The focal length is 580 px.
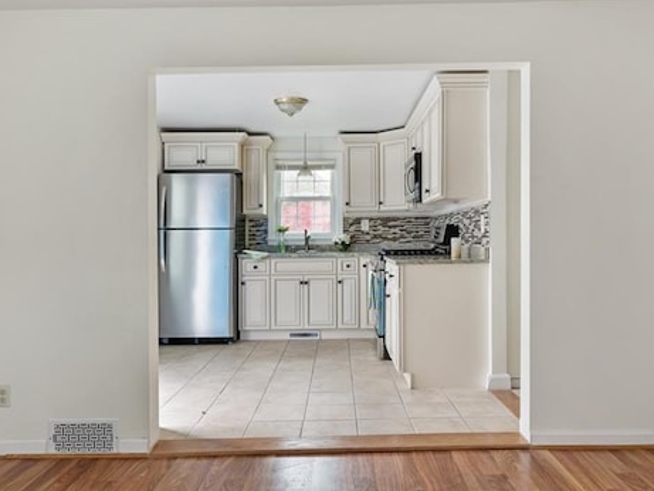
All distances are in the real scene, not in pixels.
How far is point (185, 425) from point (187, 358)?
1973 millimetres

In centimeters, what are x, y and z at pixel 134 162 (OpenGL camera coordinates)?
(-91, 39, -278)

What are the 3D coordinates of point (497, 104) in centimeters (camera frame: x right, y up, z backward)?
(112, 93, -381)

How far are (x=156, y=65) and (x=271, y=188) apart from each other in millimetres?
3848

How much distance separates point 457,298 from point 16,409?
2.62 meters

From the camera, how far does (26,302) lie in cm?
279

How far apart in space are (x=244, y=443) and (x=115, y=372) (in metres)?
0.71

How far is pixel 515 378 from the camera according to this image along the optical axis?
151 inches

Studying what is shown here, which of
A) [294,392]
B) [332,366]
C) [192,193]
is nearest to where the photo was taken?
[294,392]

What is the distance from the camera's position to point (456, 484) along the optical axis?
2.33m

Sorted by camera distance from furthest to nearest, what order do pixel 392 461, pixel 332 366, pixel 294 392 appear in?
pixel 332 366
pixel 294 392
pixel 392 461

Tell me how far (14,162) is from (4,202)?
0.63 feet

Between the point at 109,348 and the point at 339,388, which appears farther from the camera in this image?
the point at 339,388

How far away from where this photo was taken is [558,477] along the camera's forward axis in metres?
2.37

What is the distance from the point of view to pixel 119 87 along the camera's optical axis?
279 cm

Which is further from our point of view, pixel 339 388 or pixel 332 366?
pixel 332 366

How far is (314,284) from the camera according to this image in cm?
593

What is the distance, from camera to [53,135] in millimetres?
2787

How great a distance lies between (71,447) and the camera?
2753mm

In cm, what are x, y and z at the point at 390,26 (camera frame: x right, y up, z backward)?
(30, 103, -276)

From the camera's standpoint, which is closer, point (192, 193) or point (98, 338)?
point (98, 338)

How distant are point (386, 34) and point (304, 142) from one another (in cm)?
388

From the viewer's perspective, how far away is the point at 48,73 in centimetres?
279
